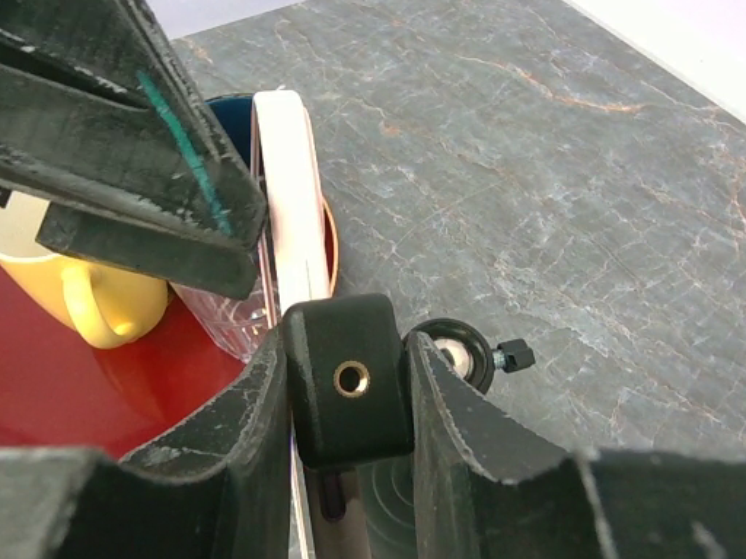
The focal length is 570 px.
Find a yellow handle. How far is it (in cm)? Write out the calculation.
Pixel: (83, 310)
Edge pixels: (66, 271), (115, 345)
Apparent span = √((115 − 66)² + (345 − 271)²) = 89 px
Real span ≈ 4.5 cm
Distance = focal length × real span / apparent span = 570 × 4.5 / 89 = 28.8 cm
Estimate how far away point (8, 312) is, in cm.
40.0
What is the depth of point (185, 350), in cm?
37.0
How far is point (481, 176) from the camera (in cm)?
45.6
